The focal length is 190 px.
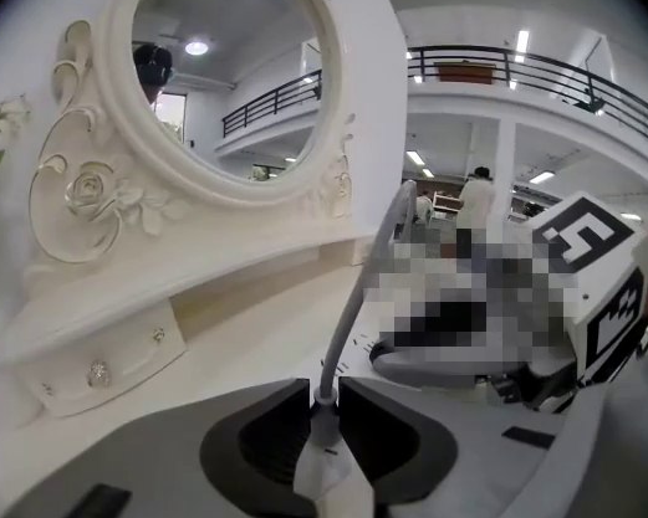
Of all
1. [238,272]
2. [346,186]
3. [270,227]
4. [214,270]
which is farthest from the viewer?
[346,186]

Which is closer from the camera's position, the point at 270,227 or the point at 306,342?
the point at 306,342

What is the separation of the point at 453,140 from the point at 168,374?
483.4cm

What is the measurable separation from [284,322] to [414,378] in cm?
18.0

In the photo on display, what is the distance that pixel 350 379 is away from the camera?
8.9 centimetres

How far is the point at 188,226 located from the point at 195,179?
0.069 metres

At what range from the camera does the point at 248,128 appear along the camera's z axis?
13.867 feet

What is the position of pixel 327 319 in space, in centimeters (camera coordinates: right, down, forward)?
(0.5, 8.5, 25.1)

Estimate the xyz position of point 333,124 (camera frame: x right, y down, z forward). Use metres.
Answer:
(0.025, -0.346, 0.437)

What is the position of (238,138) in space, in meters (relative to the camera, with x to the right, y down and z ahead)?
(-2.292, -3.338, 4.485)

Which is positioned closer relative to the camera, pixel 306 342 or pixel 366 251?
pixel 306 342

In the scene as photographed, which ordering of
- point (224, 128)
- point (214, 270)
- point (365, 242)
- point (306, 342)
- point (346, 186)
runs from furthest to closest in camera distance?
point (224, 128) > point (346, 186) > point (365, 242) > point (306, 342) > point (214, 270)

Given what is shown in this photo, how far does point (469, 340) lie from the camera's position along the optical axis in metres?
0.095

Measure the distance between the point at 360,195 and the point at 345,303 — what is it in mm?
462

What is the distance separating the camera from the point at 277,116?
12.076ft

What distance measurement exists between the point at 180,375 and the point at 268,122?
5072 mm

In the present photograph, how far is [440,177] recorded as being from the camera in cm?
432.2

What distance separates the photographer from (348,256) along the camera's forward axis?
0.462 meters

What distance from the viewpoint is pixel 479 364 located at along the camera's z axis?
0.261ft

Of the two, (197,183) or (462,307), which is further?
(197,183)

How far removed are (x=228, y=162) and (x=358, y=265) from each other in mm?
6289

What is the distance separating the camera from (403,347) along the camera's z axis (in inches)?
4.68

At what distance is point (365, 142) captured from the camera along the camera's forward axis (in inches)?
23.63
